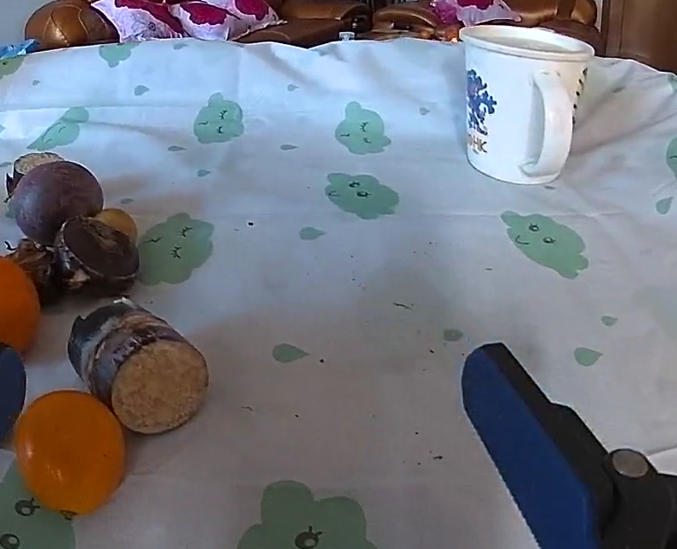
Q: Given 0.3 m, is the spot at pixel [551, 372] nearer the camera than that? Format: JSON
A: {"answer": true}
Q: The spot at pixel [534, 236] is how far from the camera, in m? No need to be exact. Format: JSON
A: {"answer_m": 0.29}
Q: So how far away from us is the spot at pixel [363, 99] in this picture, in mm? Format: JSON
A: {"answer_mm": 429}
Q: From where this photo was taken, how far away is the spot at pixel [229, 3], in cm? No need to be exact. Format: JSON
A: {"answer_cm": 272}
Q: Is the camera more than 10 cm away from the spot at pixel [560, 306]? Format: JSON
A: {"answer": true}
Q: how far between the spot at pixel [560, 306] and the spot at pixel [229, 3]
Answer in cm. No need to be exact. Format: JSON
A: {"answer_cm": 301}
